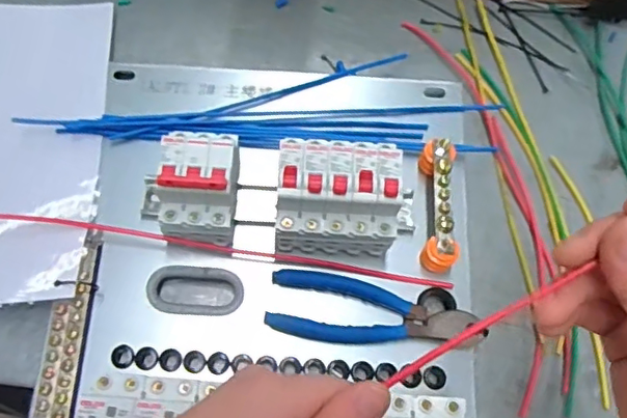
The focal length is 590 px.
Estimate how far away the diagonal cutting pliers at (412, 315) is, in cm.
44.5
